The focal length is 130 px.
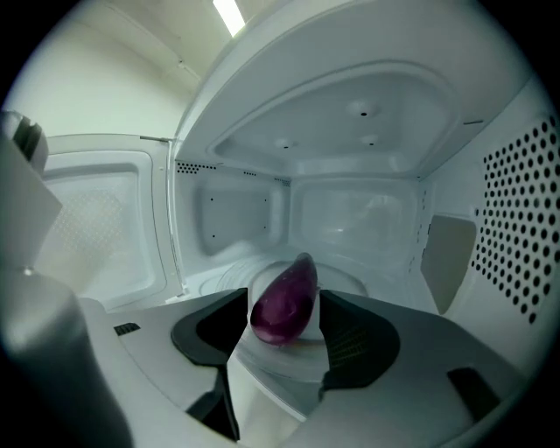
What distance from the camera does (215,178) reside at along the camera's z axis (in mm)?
223

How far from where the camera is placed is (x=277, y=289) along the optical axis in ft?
0.281

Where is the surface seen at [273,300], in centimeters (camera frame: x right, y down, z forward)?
(-0.5, 5.0, 8.1)

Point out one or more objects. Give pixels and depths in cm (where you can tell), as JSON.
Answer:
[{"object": "glass turntable", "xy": [347, 275]}, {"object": "eggplant", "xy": [284, 301], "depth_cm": 8.0}]

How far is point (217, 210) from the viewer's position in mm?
245

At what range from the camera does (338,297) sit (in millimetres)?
78

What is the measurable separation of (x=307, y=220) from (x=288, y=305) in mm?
333

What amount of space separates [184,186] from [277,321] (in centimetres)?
22.6

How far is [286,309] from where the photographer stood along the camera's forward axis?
0.078 meters

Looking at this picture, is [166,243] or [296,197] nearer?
[166,243]

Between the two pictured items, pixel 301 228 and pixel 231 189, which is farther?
pixel 301 228

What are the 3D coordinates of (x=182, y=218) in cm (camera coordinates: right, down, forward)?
(-16.3, -1.3, 19.0)

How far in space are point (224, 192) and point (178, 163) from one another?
0.102 meters

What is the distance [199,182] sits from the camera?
202 millimetres

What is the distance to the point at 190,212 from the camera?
0.656 ft

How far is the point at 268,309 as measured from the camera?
0.260 ft

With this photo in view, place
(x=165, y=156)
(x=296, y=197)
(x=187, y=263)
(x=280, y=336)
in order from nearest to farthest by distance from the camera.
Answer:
1. (x=280, y=336)
2. (x=165, y=156)
3. (x=187, y=263)
4. (x=296, y=197)

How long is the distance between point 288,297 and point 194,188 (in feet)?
0.724
